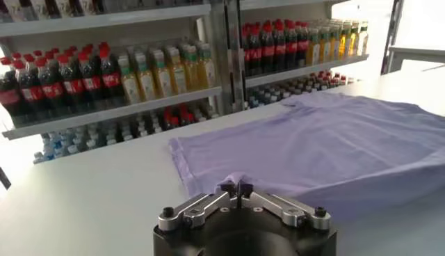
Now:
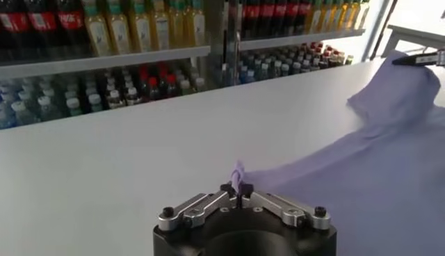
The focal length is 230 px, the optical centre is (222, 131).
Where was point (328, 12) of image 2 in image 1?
[327, 45]
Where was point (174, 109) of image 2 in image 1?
[180, 135]
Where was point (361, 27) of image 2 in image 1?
[364, 53]
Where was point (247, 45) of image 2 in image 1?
[254, 82]
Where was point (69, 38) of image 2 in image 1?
[109, 93]
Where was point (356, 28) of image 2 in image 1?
[359, 54]
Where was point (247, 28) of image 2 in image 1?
[253, 67]
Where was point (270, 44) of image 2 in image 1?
[276, 78]
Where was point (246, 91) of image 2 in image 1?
[238, 117]
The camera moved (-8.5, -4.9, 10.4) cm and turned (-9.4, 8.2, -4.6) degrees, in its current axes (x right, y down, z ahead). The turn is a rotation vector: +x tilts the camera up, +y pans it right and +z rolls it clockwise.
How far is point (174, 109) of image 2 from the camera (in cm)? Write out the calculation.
In image 1: (180, 135)
Lens distortion: small
Without the rotation = (180, 135) rotated by (9.4, -8.2, 4.6) degrees = (145, 91)
Disparity in x = 145 - 174 = -29 px
Pixels from centre = 145 - 222 = -77 px
Depth = (focal length * move right - pixels from centre * move ahead) / disparity = (230 * (-8.5) - (-77) * 10.4) / (-29) = (-1955 - (-800.8)) / (-29) = -1154.2 / (-29) = 39.8 cm
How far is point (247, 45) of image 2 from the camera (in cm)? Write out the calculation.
In image 1: (254, 82)
Lens distortion: small
Without the rotation = (254, 82) rotated by (9.4, -8.2, 4.6) degrees = (227, 43)
Disparity in x = 227 - 247 = -20 px
Pixels from centre = 227 - 222 = 5 px
Depth = (focal length * move right - pixels from centre * move ahead) / disparity = (230 * (-8.5) - 5 * 10.4) / (-20) = (-1955 - 52) / (-20) = -2007 / (-20) = 100.3 cm
